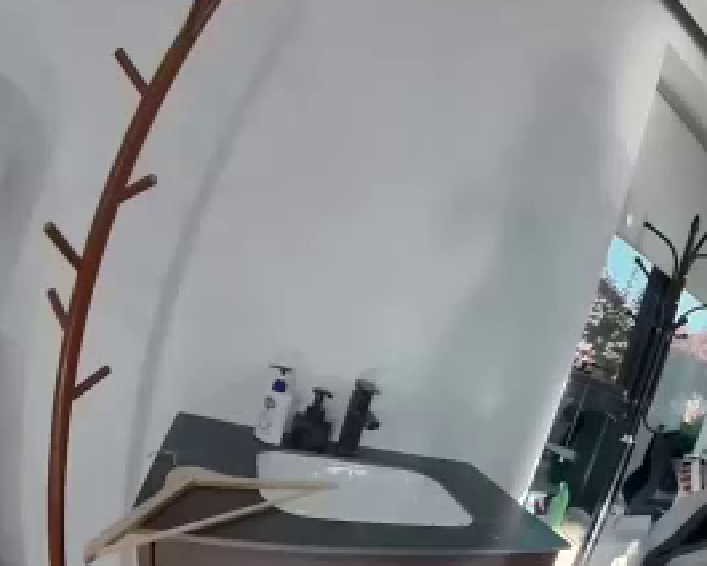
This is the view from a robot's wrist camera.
How far does the camera sit from the surface at (270, 351) (centimetres)? 98.3
From the camera, how far is the surface at (345, 140) (centimetres)? 101.6
Give me the range from the camera to the surface at (201, 297). In centimetres, please. 95.1
Of the two, the surface at (662, 388) and the surface at (382, 399), which one is farther back? surface at (662, 388)
What's the range from the camera to the surface at (148, 166) (centimetres)? 92.6
